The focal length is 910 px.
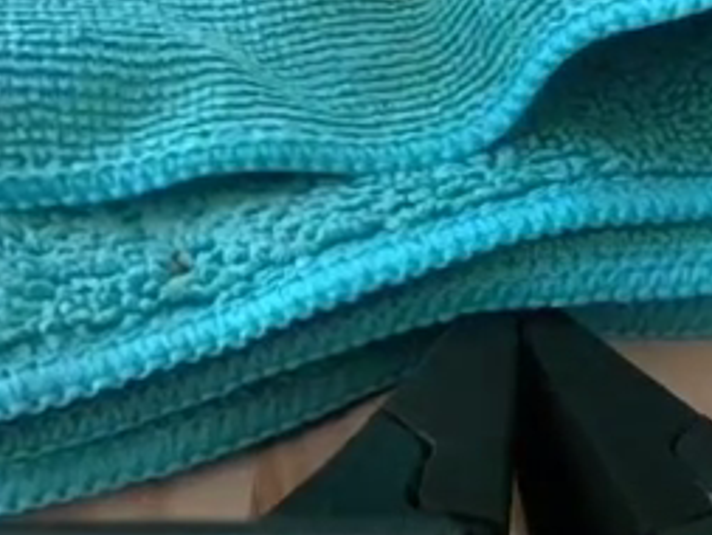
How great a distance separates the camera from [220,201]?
0.322ft

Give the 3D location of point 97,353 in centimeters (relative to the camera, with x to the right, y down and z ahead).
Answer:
(-2.5, 0.8, 9.4)

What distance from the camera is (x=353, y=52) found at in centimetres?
10.4

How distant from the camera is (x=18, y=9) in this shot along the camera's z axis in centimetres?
10.0

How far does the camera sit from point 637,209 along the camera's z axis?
9.2cm

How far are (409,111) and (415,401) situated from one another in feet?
0.113

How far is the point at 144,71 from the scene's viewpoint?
9.9 cm

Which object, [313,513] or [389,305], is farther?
[389,305]

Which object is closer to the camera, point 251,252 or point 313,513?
point 313,513

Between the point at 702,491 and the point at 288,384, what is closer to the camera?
the point at 702,491

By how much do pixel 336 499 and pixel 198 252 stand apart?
4.0cm

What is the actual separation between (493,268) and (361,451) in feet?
0.110

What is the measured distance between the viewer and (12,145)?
9.7cm

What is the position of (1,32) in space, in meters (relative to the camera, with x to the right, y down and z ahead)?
(-0.037, -0.025, 0.098)

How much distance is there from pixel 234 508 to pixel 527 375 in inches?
1.58

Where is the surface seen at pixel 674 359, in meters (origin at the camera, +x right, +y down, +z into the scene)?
(0.040, 0.011, 0.111)

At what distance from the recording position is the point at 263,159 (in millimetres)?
95

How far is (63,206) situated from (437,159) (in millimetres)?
40

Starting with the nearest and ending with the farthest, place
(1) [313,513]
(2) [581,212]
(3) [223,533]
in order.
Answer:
(3) [223,533] → (1) [313,513] → (2) [581,212]

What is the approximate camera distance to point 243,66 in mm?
102

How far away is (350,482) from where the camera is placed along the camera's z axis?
0.065m

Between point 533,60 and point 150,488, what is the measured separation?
0.210ft

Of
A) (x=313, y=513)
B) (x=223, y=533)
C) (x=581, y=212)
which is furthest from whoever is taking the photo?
(x=581, y=212)
